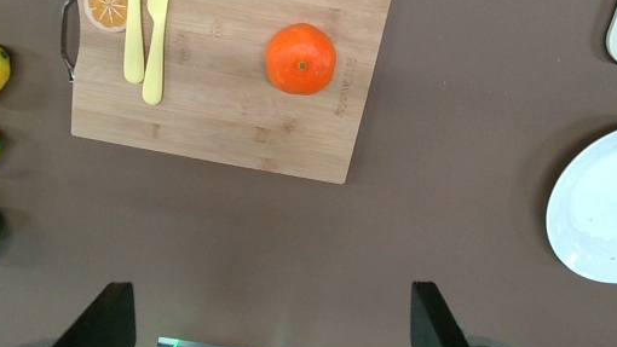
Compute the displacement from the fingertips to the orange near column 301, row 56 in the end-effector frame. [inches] 0.3 right, then 3.7 up, then 12.0 forward
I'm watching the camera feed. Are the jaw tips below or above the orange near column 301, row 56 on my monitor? below
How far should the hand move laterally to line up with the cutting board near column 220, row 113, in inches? 3.4 left
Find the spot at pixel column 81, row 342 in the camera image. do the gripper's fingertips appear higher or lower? higher
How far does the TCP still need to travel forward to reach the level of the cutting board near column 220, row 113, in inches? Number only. 15.1
